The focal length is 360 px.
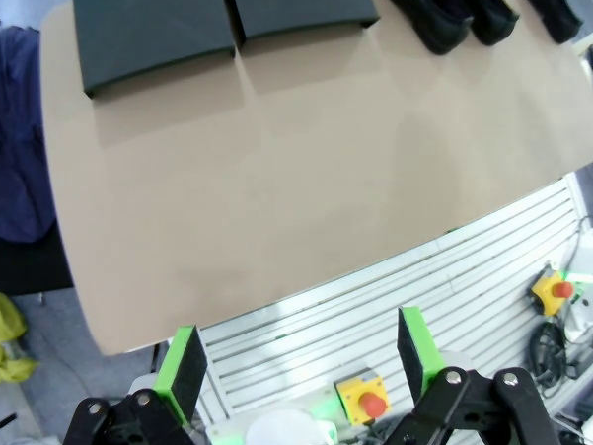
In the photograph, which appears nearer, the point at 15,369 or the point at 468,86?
the point at 468,86

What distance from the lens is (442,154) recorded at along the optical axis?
1.767 ft

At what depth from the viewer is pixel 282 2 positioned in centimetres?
44.5

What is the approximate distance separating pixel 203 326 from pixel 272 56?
1.328 feet

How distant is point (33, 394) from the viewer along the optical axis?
1.129 m

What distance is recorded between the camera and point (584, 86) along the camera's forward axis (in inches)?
25.80

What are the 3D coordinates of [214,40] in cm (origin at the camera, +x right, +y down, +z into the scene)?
(-10.9, -24.1, 42.5)

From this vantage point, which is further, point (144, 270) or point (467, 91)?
point (467, 91)

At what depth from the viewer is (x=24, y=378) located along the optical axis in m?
1.042

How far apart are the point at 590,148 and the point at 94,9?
1.012m

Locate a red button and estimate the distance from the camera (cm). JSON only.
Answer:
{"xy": [362, 401], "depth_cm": 53.1}

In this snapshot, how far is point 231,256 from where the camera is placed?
464mm

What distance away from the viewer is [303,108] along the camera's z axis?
50.7 cm

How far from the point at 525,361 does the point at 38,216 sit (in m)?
1.295

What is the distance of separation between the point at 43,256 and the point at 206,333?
63.0 centimetres

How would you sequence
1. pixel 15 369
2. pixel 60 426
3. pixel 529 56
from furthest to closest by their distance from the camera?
1. pixel 60 426
2. pixel 15 369
3. pixel 529 56

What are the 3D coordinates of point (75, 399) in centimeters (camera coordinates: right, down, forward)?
(-92.9, 74.0, 116.9)

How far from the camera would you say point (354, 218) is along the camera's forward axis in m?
0.499
